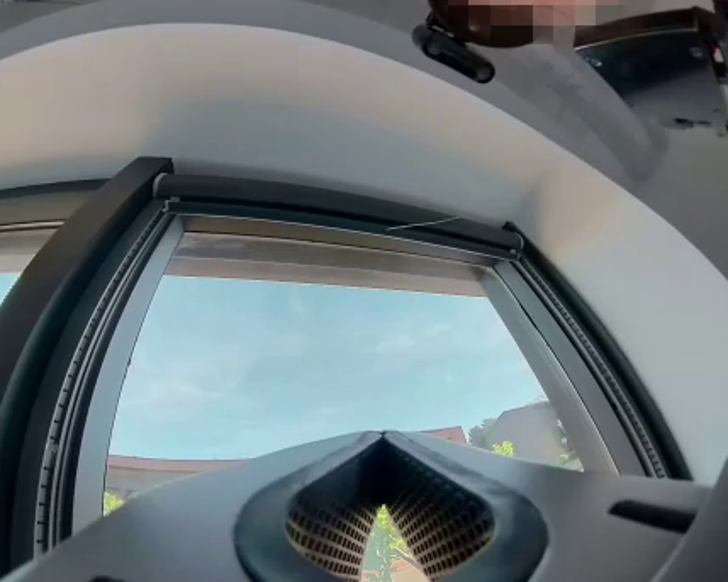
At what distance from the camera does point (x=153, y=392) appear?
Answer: It's roughly 28.8 cm from the lens.
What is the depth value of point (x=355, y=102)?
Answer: About 41.9 cm from the camera.
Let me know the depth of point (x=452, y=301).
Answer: About 64.8 cm.
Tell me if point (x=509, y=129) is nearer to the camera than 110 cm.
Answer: yes
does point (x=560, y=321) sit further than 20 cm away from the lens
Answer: yes
